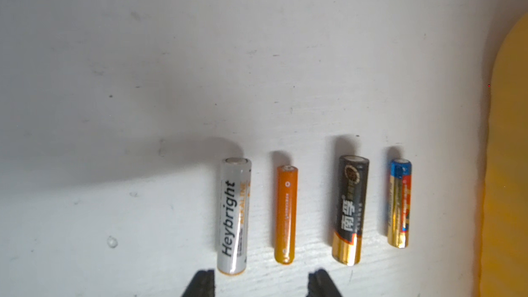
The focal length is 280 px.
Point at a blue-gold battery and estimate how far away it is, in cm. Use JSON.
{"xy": [400, 166], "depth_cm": 14.2}
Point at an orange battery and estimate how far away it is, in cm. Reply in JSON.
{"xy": [287, 172], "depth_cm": 13.1}
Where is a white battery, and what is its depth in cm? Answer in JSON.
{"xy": [234, 198], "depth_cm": 12.4}
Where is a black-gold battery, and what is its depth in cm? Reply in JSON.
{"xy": [352, 177], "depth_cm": 13.3}
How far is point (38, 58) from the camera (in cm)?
11.5
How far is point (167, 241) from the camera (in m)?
0.134
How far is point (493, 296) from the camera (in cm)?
15.8
